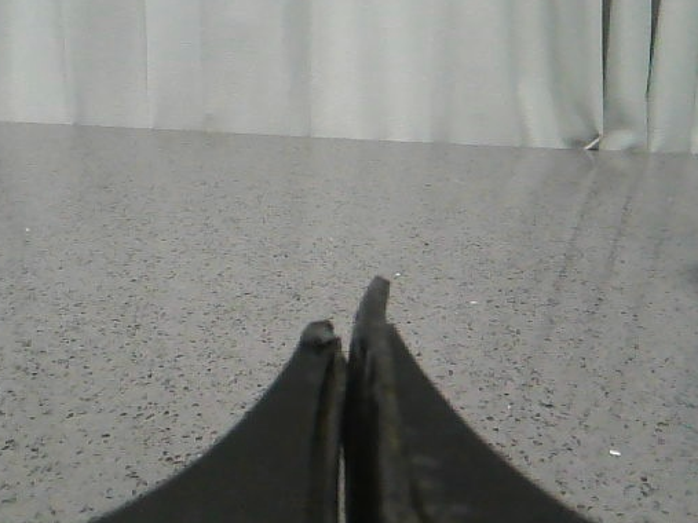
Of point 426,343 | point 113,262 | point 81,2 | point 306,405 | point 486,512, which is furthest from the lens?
point 81,2

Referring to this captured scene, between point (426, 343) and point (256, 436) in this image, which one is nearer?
point (256, 436)

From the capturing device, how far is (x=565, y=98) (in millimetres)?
772

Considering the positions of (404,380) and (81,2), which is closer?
(404,380)

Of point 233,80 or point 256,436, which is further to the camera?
point 233,80

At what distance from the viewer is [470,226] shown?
0.517m

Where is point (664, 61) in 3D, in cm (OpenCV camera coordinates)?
(35.8, -22.7, 75.4)

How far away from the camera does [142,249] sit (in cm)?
44.3

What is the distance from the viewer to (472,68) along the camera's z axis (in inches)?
29.64

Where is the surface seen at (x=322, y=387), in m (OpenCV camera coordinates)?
(-0.004, 0.018, 0.096)

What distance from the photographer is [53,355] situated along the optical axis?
1.044 feet

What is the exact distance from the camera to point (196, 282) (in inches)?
15.75

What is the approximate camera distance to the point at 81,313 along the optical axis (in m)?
0.358

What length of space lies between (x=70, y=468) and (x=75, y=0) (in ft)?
2.038

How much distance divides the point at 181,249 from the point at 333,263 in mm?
102

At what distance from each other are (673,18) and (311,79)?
409mm

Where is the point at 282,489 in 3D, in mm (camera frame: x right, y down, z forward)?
(-6, 22, 68)

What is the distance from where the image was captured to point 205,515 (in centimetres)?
6.3

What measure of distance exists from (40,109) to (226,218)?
399 millimetres

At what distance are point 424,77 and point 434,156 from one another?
0.100 meters

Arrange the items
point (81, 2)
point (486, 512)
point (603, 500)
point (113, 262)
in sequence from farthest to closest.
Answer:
point (81, 2), point (113, 262), point (603, 500), point (486, 512)

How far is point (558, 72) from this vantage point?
2.491 feet

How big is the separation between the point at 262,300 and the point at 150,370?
3.39 inches
